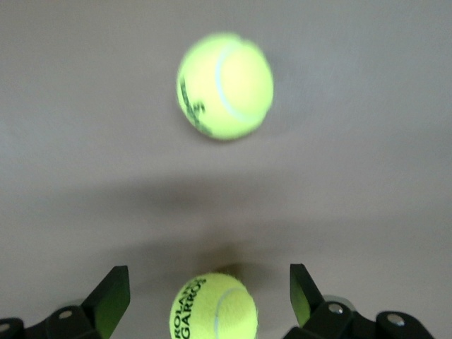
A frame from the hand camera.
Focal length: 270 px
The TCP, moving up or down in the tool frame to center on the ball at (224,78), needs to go 11.5 cm up.
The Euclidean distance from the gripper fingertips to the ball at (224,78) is 11.6 cm.
